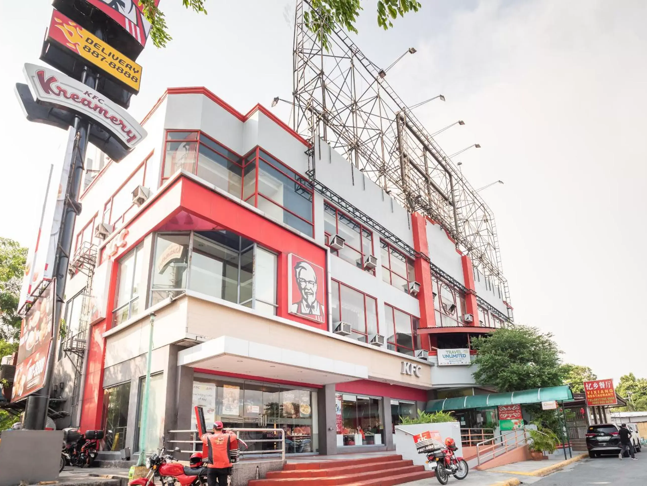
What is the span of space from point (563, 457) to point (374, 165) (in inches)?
687

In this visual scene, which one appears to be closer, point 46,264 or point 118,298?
point 46,264

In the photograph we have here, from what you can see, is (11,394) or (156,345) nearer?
(156,345)

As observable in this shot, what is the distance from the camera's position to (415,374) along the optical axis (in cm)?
2347

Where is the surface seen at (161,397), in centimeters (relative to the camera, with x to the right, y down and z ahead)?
(-442, 421, 1306)

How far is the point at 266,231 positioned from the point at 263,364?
5.18m

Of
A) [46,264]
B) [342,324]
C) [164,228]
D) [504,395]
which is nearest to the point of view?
[46,264]

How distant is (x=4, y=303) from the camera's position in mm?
25186

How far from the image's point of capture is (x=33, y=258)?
1626 centimetres

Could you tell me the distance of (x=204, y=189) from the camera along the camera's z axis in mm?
15295

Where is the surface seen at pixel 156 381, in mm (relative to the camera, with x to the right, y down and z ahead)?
(-4734, 3928, 13580)

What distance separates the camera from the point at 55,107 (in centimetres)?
1468

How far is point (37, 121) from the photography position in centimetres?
1546

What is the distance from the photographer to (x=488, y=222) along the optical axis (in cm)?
4738

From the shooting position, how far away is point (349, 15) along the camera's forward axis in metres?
5.91

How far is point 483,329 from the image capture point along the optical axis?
26716 millimetres

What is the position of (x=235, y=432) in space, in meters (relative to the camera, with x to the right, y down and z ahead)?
(-2.48, 5.32, 13.44)

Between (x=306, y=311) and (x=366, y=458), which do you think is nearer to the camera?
(x=366, y=458)

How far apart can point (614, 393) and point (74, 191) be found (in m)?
30.3

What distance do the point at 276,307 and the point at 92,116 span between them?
8.50 m

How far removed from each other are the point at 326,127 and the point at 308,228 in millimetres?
7364

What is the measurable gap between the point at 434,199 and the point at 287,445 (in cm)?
2361

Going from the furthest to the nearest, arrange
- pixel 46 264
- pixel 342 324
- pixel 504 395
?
1. pixel 504 395
2. pixel 342 324
3. pixel 46 264
